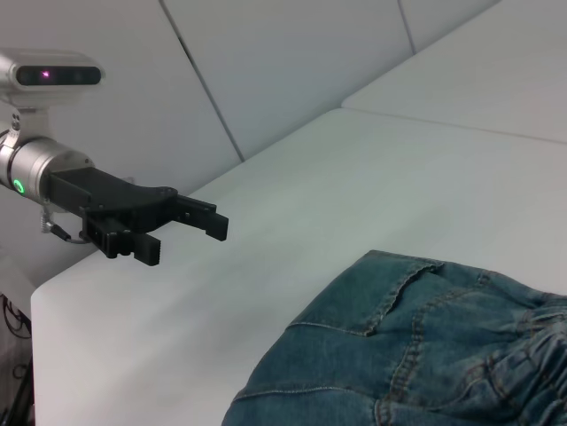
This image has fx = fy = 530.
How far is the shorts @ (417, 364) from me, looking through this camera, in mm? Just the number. 384
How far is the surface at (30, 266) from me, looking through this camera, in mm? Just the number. 837
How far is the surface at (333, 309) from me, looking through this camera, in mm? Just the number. 473
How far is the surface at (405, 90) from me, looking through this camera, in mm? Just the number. 892
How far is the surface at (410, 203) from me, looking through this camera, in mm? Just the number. 586
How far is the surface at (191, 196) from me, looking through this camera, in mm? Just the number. 905
